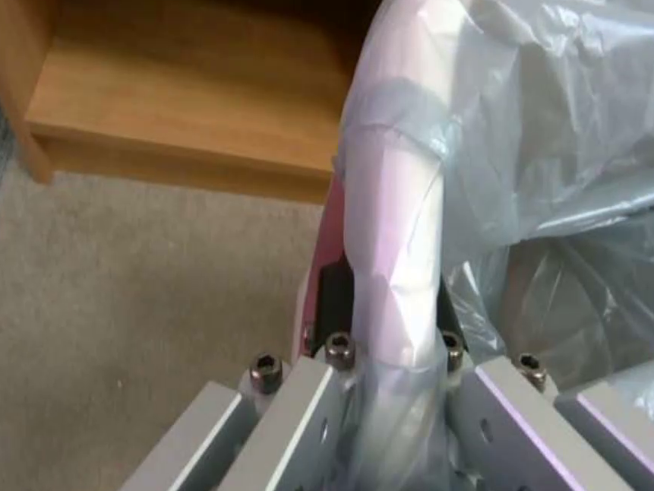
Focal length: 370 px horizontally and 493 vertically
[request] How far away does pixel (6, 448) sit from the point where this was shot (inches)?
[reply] 12.3 in
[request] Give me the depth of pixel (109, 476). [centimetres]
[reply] 32.5 cm
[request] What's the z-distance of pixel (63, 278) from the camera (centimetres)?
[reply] 37.5 cm
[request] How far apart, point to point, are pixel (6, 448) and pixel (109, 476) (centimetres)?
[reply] 8.2 cm
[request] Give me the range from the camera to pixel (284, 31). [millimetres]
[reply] 510 mm
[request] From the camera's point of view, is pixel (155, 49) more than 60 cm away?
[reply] No
